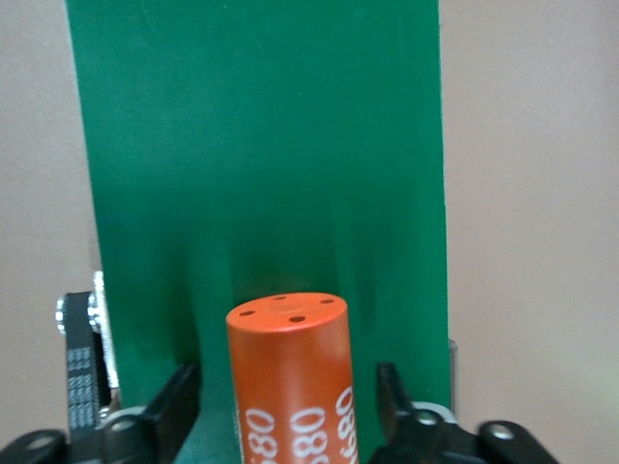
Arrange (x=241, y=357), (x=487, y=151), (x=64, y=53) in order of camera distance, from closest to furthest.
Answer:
1. (x=241, y=357)
2. (x=64, y=53)
3. (x=487, y=151)

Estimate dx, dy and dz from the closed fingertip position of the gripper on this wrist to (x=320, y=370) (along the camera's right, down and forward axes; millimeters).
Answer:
(13, -19, -45)

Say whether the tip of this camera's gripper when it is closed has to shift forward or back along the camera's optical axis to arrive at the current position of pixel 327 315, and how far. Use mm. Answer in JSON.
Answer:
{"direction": "back", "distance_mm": 40}

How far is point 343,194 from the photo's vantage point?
16.4cm

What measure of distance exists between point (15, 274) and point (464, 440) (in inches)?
8.67

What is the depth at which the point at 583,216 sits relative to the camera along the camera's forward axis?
0.953ft

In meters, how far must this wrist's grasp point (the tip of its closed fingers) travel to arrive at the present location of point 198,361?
0.039

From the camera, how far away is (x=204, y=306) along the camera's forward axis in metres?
0.154

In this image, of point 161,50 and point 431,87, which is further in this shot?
point 431,87

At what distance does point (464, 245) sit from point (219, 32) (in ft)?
0.675

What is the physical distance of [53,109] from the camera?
0.191 metres

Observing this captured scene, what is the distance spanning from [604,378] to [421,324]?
249mm

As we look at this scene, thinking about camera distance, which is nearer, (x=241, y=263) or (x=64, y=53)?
(x=241, y=263)

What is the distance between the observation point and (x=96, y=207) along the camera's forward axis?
139mm

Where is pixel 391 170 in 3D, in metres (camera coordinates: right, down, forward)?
(0.035, -0.029, 0.168)

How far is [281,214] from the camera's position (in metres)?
0.159

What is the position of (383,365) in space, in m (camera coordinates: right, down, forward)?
(0.028, 0.052, 0.149)

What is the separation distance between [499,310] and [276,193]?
20.9 cm

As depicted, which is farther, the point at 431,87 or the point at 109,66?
the point at 431,87

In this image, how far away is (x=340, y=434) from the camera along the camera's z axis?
0.125 metres

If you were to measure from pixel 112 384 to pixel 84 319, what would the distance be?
37 millimetres

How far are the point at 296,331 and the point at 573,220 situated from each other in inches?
10.74

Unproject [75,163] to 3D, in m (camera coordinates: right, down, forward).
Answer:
(-0.125, -0.038, 0.196)

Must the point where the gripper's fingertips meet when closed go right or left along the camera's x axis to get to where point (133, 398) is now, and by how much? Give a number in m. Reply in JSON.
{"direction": "left", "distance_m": 0.062}

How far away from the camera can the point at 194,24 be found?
0.469 feet

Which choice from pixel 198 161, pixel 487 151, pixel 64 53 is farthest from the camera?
pixel 487 151

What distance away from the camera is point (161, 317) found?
0.150 metres
